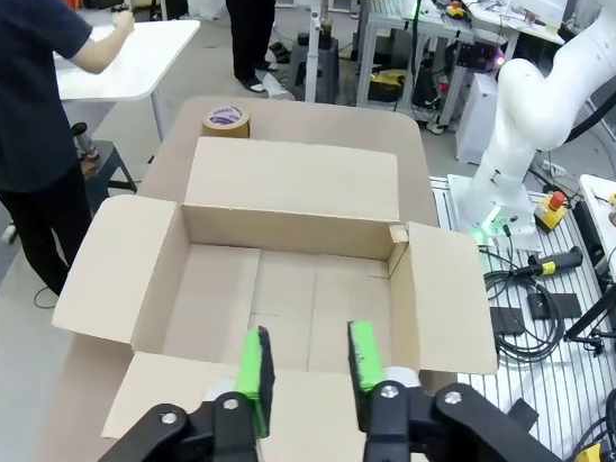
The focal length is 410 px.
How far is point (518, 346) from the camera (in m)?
0.697
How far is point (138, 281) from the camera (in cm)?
52.2
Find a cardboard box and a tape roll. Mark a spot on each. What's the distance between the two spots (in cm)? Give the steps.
Cardboard box: at (172, 279), depth ≈ 60.8 cm
Tape roll: at (229, 121), depth ≈ 86.6 cm
Gap in the image plane ≈ 32.0 cm
Depth gap = 86.6 − 60.8 = 25.8 cm
Total distance = √(gap in the image plane² + depth gap²) = √(32.0² + 25.8²) = 41.1 cm
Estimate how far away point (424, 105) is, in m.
2.442
